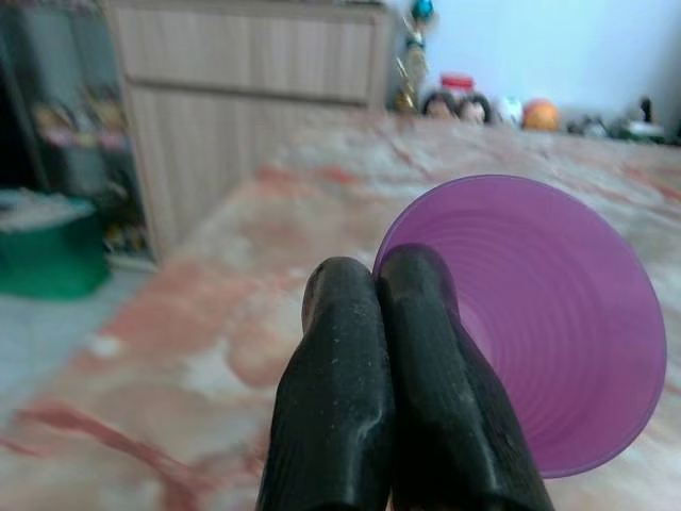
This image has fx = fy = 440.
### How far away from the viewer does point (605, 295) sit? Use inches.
4.8 inches

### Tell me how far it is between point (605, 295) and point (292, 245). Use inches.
10.7 inches

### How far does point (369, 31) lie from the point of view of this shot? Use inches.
34.1 inches

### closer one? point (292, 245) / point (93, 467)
point (93, 467)

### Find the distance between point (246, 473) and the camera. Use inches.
7.5 inches

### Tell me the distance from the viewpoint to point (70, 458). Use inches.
7.5 inches

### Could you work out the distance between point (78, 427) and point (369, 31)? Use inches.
34.0 inches

